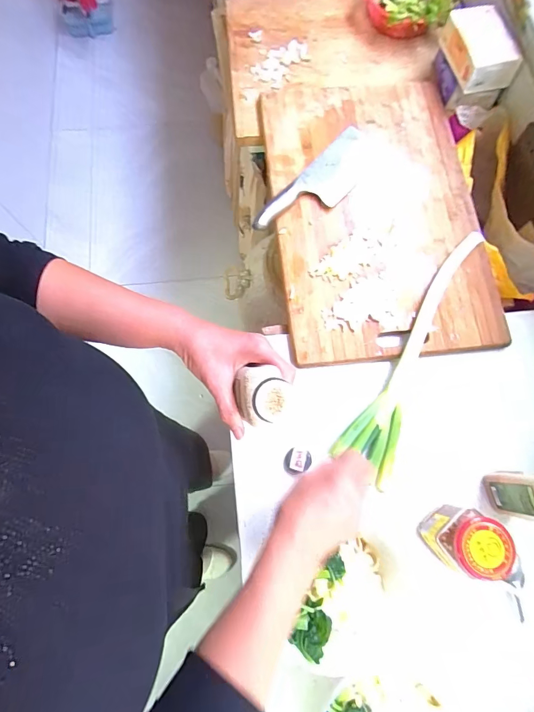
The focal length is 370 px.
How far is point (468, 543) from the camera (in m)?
0.459
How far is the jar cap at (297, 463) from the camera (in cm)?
56.5
